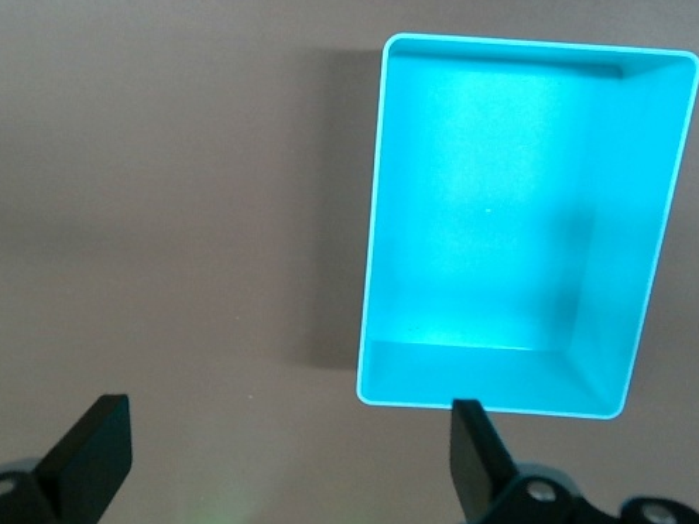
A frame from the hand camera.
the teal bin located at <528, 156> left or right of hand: right
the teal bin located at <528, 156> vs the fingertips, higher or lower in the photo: higher
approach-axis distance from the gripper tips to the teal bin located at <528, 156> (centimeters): 37.4
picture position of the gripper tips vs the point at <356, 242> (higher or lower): lower
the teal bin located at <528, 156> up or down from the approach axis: up
